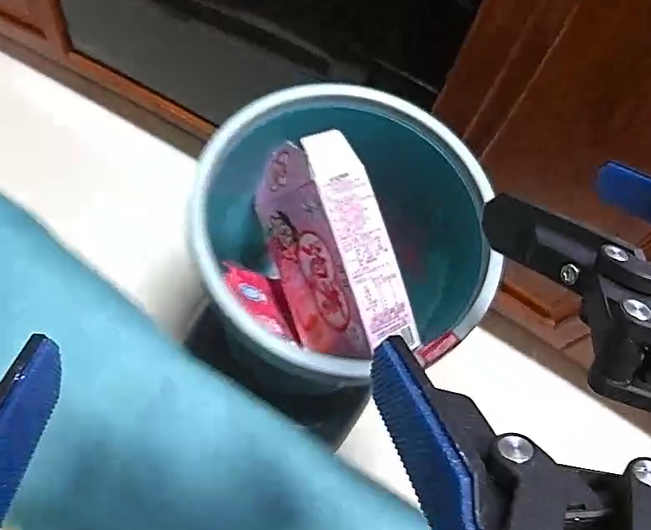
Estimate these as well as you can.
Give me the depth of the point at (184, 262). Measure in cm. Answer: 77.5 centimeters, roughly.
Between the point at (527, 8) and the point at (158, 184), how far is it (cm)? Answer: roughly 64.9 centimeters
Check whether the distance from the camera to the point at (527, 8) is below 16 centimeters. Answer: no
